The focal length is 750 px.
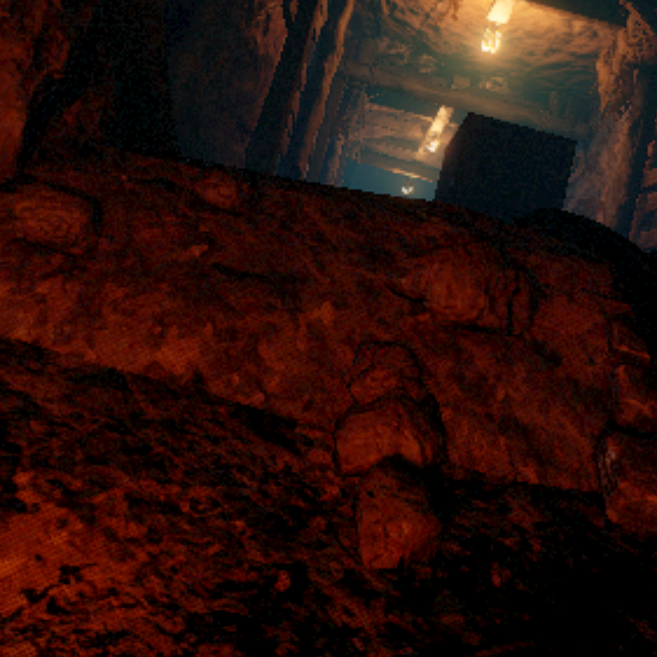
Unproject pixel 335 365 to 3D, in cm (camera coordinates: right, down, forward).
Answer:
(2, 8, 200)

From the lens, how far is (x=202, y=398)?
1.92 m

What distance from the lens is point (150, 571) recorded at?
53.2 inches

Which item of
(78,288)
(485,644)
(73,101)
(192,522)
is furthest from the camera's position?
(73,101)

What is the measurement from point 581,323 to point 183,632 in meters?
1.38

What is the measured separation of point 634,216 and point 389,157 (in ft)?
34.8

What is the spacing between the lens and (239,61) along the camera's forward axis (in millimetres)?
7468

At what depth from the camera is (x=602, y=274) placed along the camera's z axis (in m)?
2.40

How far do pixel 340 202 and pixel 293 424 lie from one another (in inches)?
31.1

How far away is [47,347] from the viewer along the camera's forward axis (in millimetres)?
1943

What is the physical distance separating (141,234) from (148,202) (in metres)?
0.13

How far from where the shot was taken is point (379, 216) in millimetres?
2377

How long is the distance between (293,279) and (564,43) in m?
10.3

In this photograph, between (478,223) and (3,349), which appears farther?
(478,223)

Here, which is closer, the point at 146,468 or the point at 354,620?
the point at 354,620

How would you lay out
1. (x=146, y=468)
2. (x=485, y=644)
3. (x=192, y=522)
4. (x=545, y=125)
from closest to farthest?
(x=485, y=644), (x=192, y=522), (x=146, y=468), (x=545, y=125)

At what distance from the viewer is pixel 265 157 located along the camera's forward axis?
6.71 meters

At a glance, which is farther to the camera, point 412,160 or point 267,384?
point 412,160

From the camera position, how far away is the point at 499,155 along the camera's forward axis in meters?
6.68

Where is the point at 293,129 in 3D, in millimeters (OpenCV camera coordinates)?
(-446, -2543, 9230)

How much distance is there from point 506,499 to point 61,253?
1.29 metres

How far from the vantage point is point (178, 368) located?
1.95 metres

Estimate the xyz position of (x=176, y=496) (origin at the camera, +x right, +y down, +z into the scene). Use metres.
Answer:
(-0.29, 0.31, 1.55)
